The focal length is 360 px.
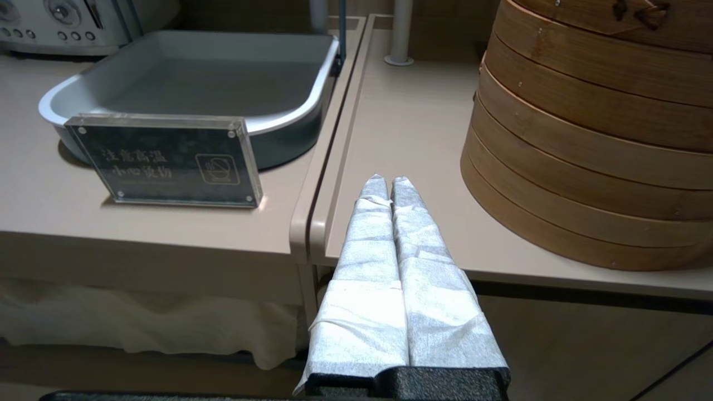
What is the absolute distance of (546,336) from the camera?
12.43 inches

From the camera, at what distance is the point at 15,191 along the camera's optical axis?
0.330 meters

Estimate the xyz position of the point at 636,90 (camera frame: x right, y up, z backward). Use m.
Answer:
(0.150, 0.062, -0.192)

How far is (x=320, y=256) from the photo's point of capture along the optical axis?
274mm

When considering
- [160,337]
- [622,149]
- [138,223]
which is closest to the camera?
[622,149]

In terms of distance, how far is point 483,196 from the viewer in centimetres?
30.9

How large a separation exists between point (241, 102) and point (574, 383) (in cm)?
50.3

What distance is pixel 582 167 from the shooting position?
228 mm

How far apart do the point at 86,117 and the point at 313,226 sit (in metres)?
0.190

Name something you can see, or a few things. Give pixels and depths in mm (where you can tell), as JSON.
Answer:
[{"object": "small clear sign block", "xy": [164, 159]}, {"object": "grey tray", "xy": [195, 84], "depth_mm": 490}]

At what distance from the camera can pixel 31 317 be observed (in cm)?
40.8

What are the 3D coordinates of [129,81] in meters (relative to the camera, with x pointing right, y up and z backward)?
(-0.307, 0.168, -0.481)

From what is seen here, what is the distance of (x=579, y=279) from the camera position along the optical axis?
0.263 metres

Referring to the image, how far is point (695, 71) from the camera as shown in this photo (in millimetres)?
178

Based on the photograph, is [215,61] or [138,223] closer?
[138,223]

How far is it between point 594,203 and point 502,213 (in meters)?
0.069

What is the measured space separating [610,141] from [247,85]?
42.3 cm

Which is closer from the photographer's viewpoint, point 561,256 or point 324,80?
point 561,256
